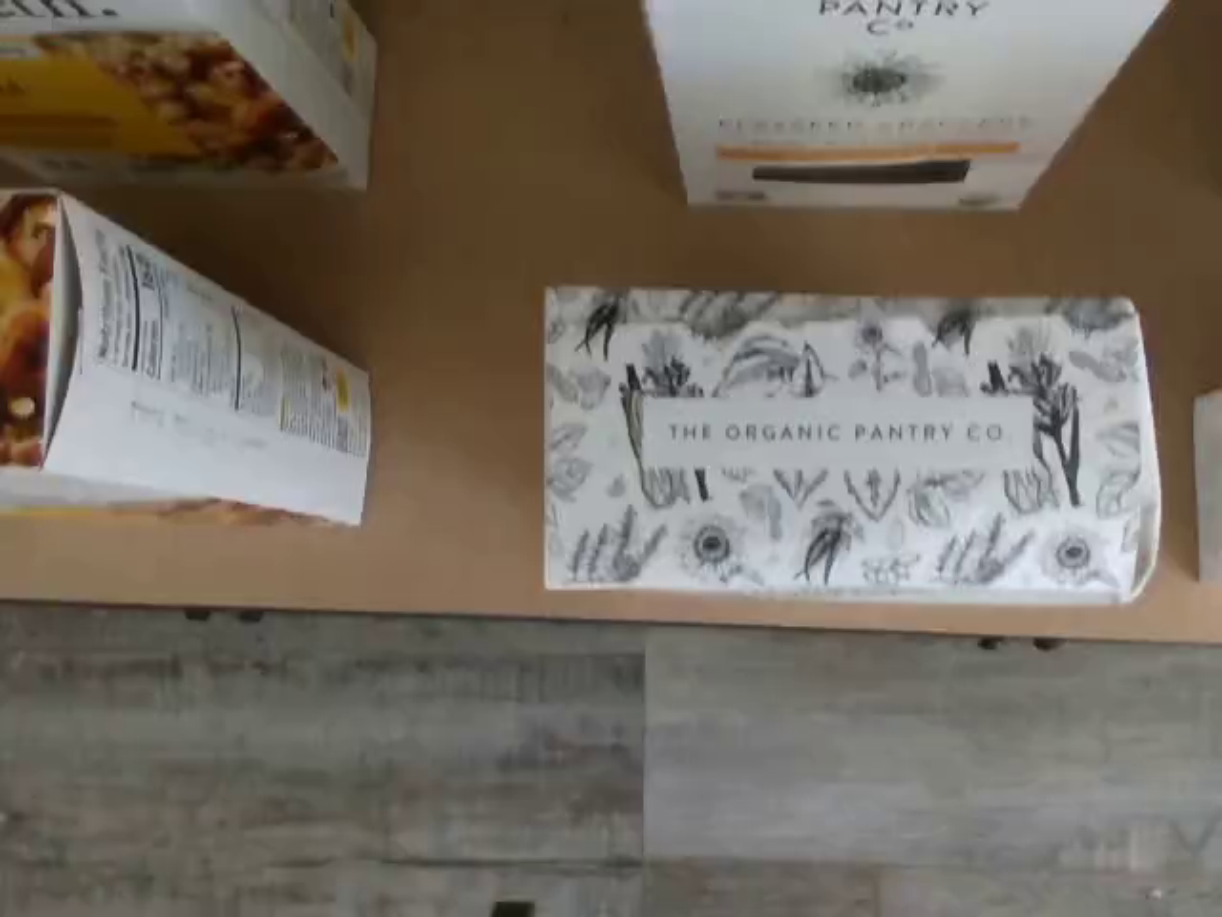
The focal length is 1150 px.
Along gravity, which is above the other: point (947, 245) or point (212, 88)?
point (212, 88)
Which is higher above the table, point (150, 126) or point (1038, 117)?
point (1038, 117)
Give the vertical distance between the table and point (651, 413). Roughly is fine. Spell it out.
one hundred eighty-five millimetres
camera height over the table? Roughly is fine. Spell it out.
four hundred nineteen millimetres
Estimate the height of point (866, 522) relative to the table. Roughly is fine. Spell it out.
one hundred eighty-six millimetres
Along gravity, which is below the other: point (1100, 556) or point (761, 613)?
point (761, 613)
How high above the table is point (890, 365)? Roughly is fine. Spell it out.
one hundred ninety millimetres
